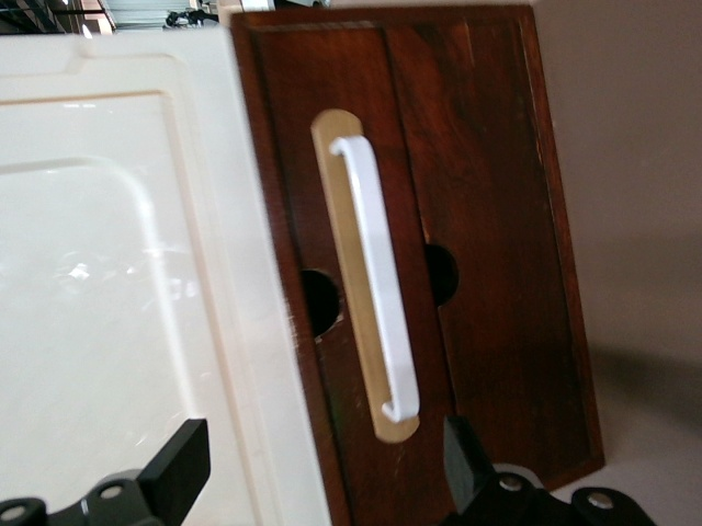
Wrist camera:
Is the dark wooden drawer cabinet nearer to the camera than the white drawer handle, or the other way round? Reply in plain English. The nearer to the camera, of the white drawer handle and the dark wooden drawer cabinet, is the white drawer handle.
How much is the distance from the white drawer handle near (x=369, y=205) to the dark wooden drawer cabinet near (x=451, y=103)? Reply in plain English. Straight-line distance, the white drawer handle near (x=369, y=205) to the dark wooden drawer cabinet near (x=451, y=103): 10.4 cm.
